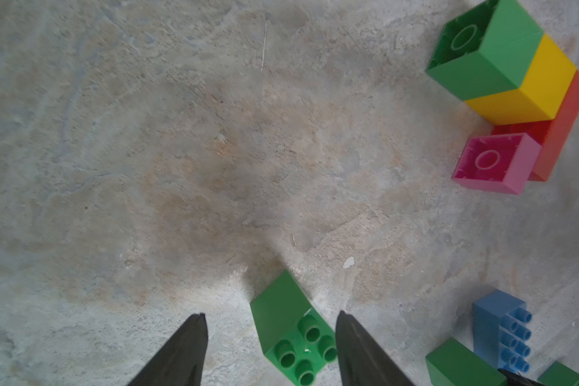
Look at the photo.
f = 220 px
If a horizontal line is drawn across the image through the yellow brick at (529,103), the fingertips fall below it.
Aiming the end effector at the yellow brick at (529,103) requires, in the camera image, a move up.
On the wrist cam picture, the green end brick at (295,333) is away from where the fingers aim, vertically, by 14 mm down.
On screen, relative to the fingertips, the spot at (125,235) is higher.
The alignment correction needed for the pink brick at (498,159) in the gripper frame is 144 mm to the right and 43 mm up.
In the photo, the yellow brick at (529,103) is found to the right of the gripper.
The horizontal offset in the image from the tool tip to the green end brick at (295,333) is 11 mm to the right.
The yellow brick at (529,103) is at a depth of 134 mm.
